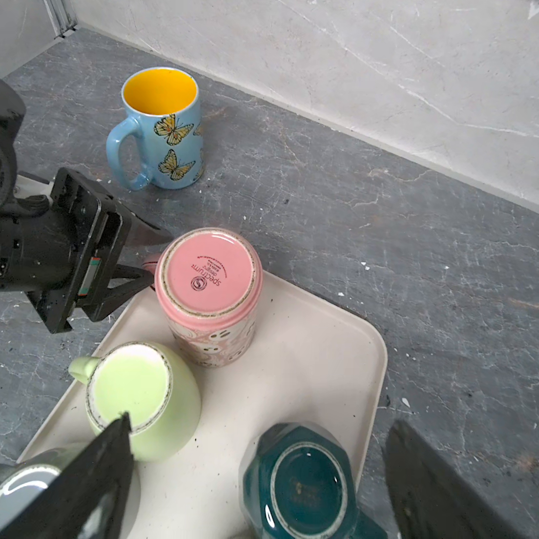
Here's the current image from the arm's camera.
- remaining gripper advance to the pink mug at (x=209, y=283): 15.1 centimeters
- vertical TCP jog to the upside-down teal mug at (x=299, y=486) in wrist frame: Down by 12.1 centimeters
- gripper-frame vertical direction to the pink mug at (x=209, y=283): Down
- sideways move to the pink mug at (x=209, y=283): Left by 4.4 centimeters
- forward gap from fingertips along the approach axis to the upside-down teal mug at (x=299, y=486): 5.5 centimeters
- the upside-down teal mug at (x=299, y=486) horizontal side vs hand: Right
